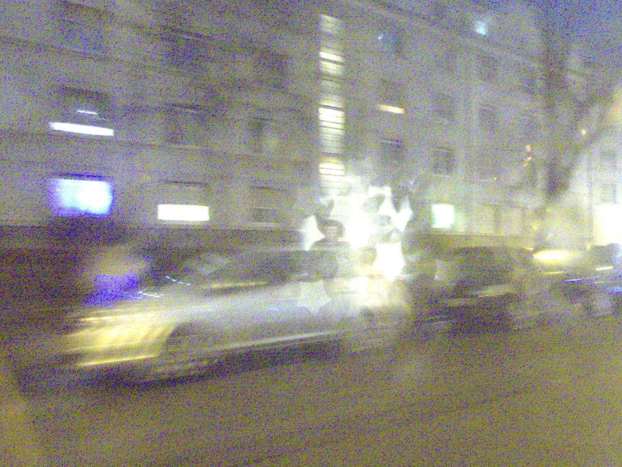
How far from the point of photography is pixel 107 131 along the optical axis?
1651cm

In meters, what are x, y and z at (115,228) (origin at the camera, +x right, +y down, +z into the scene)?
(-5.67, -0.15, 12.90)

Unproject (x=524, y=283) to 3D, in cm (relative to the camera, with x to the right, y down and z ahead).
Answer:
(386, 87, 724)

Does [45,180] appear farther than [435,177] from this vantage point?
No

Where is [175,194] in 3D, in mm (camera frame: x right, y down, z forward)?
(-5438, -1527, 17641)

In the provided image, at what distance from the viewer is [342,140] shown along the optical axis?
21104 millimetres

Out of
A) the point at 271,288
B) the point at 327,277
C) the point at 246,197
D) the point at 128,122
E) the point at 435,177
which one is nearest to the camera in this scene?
the point at 271,288

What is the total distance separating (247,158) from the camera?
1871cm

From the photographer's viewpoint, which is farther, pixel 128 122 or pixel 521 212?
pixel 521 212

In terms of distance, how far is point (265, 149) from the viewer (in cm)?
1927

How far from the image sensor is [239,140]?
1857 centimetres

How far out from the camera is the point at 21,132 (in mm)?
15411

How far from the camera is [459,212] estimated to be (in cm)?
2404

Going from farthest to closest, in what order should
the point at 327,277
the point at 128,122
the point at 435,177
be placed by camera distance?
the point at 435,177, the point at 128,122, the point at 327,277

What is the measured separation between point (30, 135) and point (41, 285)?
8.42m

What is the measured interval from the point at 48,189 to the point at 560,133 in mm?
18494

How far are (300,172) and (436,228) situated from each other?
872 cm

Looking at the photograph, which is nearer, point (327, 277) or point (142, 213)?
point (327, 277)

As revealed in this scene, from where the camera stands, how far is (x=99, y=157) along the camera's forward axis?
16.4 m

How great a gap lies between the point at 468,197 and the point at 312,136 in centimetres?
1053

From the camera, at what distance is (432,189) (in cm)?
2315

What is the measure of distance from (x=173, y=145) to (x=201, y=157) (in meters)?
1.12

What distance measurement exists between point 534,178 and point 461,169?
6.85 metres
